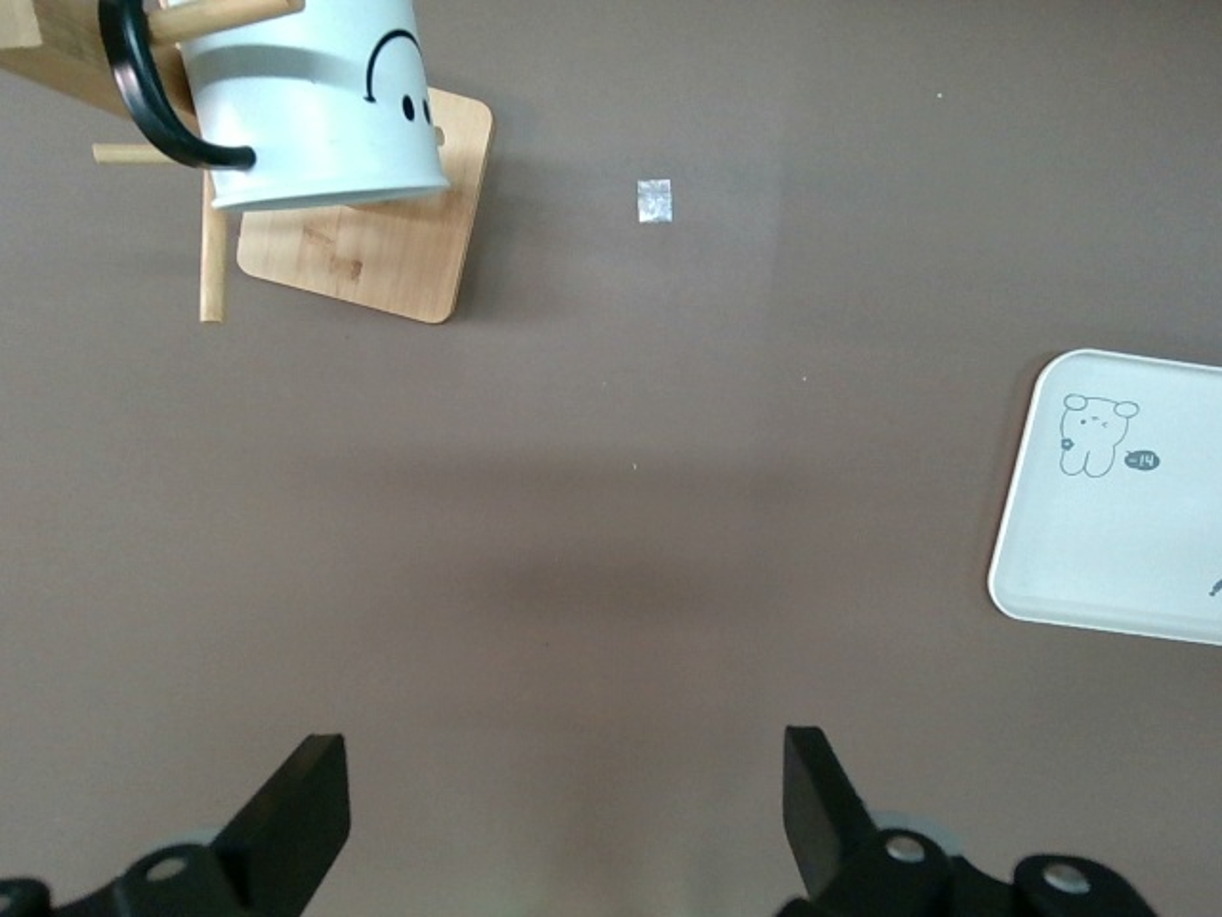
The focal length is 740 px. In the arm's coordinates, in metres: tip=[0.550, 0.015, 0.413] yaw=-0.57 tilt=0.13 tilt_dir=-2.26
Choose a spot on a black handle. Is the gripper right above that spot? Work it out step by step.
Black handle: at (159, 128)
Spot straight below the gripper: (611, 429)
Error right in the image ≈ -0.136 m
Error up in the image ≈ 0.154 m
Image right, in the arm's axes = (cos(yaw), sin(yaw)) = (cos(-0.57), sin(-0.57)) = (0.842, -0.540)
Image up, in the arm's axes = (-sin(yaw), cos(yaw)) = (0.540, 0.842)
Move = error right × image right + error up × image up = -0.136 × (0.842, -0.540) + 0.154 × (0.540, 0.842) = (-0.031, 0.203) m
Target = tip + move = (0.550, 0.015) + (-0.031, 0.203) = (0.519, 0.218) m
Distance to move = √((-0.031)² + 0.203²) = 0.205 m
Lined up (within 0.02 m)? 0.205 ≥ 0.02, so no
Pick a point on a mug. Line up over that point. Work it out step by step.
Mug: at (312, 96)
Spot straight below the gripper: (611, 429)
Error right in the image ≈ -0.096 m
Error up in the image ≈ 0.170 m
Image right, in the arm's axes = (cos(yaw), sin(yaw)) = (cos(-0.57), sin(-0.57)) = (0.842, -0.540)
Image up, in the arm's axes = (-sin(yaw), cos(yaw)) = (0.540, 0.842)
Move = error right × image right + error up × image up = -0.096 × (0.842, -0.540) + 0.170 × (0.540, 0.842) = (0.011, 0.195) m
Target = tip + move = (0.550, 0.015) + (0.011, 0.195) = (0.561, 0.210) m
Distance to move = √(0.011² + 0.195²) = 0.195 m
Lined up before moving (within 0.02 m)? 0.195 ≥ 0.02, so no
